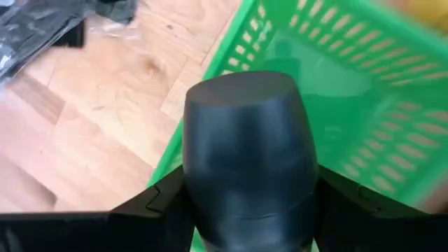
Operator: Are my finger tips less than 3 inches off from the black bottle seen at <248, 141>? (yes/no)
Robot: Yes
